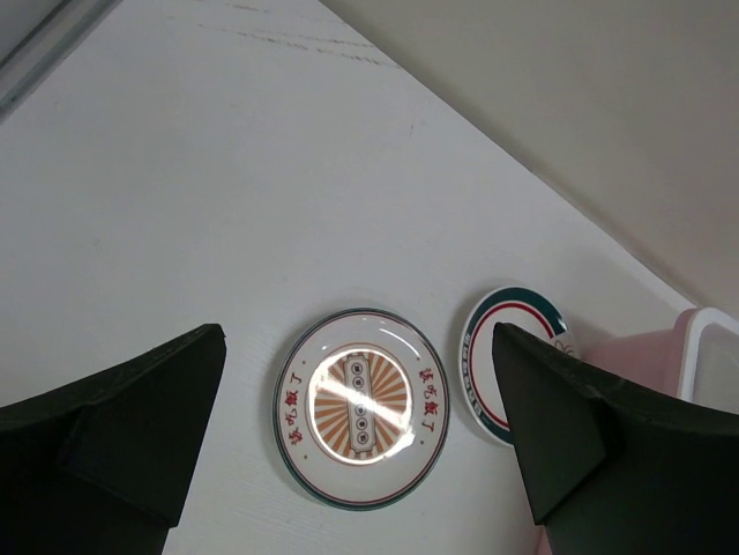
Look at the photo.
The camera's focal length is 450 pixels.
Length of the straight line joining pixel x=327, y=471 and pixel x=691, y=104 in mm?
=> 497 mm
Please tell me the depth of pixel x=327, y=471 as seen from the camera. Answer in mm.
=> 395 mm
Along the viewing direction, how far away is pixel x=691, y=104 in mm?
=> 445 mm
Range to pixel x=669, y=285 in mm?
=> 686 mm
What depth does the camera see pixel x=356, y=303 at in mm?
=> 443 mm
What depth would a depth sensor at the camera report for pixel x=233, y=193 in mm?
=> 408 mm
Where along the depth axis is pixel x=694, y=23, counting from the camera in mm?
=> 383 mm
